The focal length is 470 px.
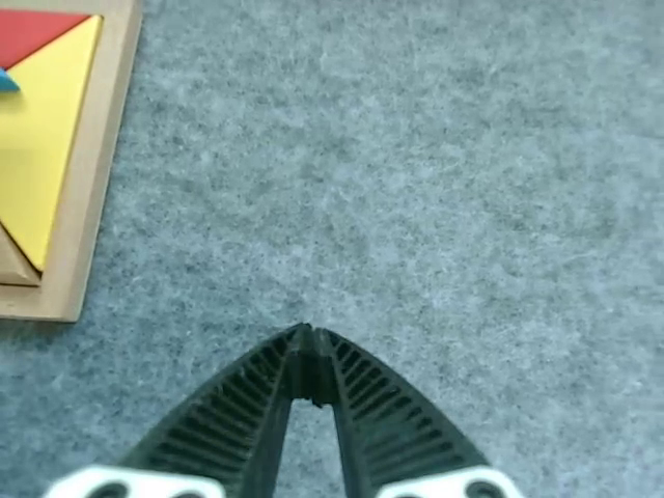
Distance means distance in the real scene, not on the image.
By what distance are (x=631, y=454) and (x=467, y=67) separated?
14.0 cm

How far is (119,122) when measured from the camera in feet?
0.539

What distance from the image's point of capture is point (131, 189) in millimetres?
159

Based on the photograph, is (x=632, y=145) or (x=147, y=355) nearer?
(x=147, y=355)

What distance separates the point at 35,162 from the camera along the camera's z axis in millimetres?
150

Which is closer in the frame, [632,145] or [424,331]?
[424,331]

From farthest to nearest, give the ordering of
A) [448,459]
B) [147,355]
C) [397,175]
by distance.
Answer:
[397,175] → [147,355] → [448,459]

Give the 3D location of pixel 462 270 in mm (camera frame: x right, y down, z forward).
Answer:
(39, 7, 153)

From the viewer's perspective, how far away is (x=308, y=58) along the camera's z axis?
17.6cm

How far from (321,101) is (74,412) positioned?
128mm

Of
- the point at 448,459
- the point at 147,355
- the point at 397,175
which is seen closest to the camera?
the point at 448,459

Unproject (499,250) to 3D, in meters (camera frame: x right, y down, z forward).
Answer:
(0.052, 0.000, 0.156)

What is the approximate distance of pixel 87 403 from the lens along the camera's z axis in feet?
0.452

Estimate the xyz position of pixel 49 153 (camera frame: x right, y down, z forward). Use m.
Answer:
(-0.095, -0.031, 0.151)

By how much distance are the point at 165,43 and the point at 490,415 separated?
0.565 ft

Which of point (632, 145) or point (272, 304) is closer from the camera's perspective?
point (272, 304)

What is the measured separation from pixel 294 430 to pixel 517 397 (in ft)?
0.223

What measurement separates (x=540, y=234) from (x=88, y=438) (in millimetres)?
153

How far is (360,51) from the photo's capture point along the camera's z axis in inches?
6.98

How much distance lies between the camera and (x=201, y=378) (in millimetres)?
141

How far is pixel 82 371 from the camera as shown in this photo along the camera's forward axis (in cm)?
14.1

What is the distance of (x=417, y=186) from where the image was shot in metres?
0.162
